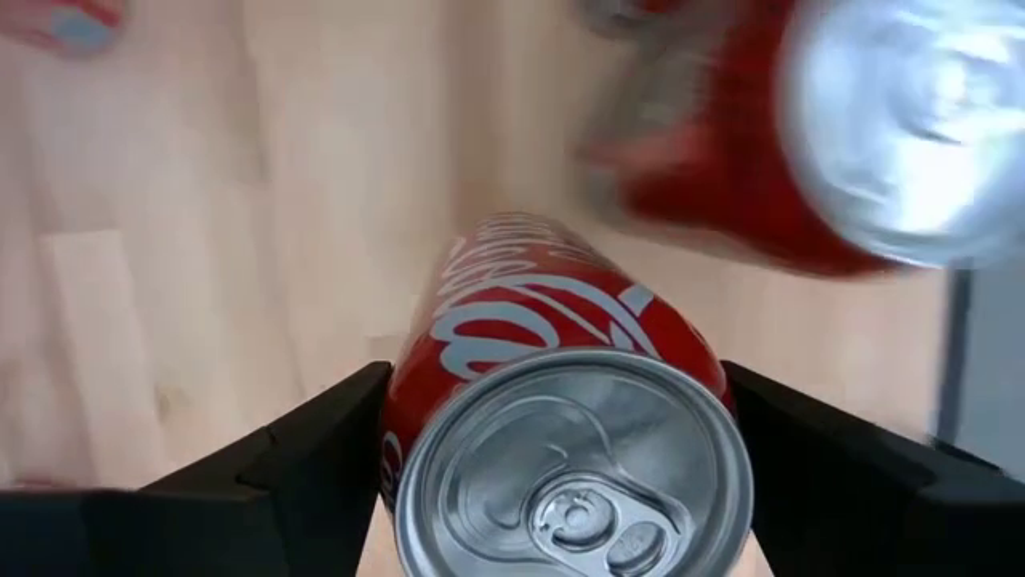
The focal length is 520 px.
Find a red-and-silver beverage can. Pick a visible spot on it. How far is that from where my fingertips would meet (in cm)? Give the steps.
Where the fingertips would meet: at (561, 380), depth ≈ 10.9 cm
Red-and-silver beverage can: at (567, 470), depth ≈ 7.7 cm
Forward = object depth − fingertip depth = 7.7 − 10.9 = -3.2 cm
Right of the fingertips ≈ -0.2 cm
Down from the fingertips ≈ 0.8 cm
Total distance = √(forward² + right² + down²) = √((-3.2)² + (-0.2)² + 0.8²) = 3.3 cm
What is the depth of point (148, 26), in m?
0.296
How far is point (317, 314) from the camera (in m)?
0.337
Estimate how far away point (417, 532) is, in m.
0.075
